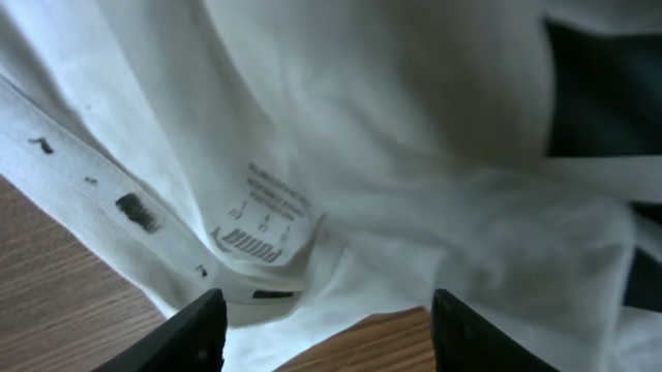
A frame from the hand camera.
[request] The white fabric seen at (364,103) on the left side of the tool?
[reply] No.
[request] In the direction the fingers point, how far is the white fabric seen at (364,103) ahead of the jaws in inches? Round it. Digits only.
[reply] 2
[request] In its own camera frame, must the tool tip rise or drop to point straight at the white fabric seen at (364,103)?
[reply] up
